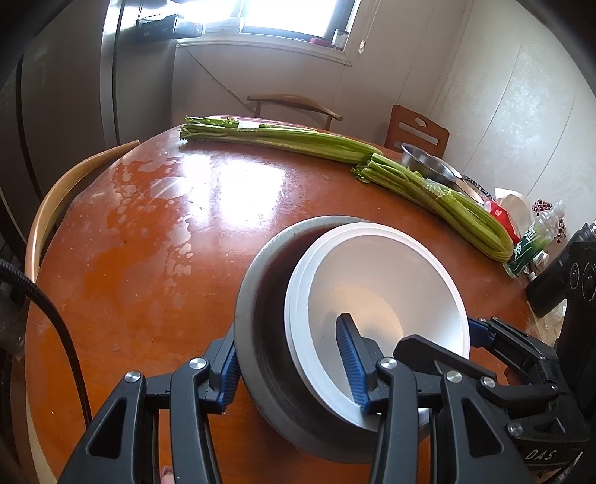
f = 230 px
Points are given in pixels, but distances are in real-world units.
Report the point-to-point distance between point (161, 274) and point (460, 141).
144.5 centimeters.
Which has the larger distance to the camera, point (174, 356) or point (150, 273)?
Point (150, 273).
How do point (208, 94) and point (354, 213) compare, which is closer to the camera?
Point (354, 213).
